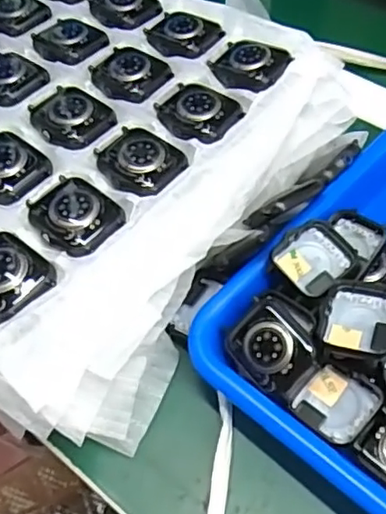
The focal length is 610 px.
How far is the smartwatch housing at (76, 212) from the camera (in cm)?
31.0
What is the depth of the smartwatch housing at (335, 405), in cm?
30.5
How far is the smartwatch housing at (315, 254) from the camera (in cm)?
33.7
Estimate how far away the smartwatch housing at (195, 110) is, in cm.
35.0
